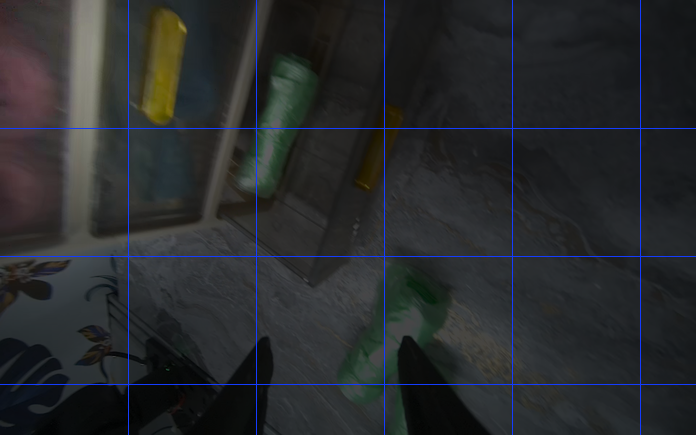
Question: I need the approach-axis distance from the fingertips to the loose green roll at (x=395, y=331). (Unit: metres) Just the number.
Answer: 0.060

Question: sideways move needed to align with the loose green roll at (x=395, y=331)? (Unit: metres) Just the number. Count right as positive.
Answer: 0.041

